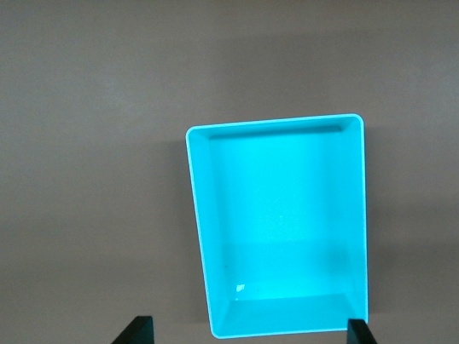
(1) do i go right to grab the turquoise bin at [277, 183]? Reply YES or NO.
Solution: YES
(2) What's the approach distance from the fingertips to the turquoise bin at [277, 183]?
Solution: 16 inches
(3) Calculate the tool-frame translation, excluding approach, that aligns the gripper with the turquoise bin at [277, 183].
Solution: right: 1 inch and up: 2 inches
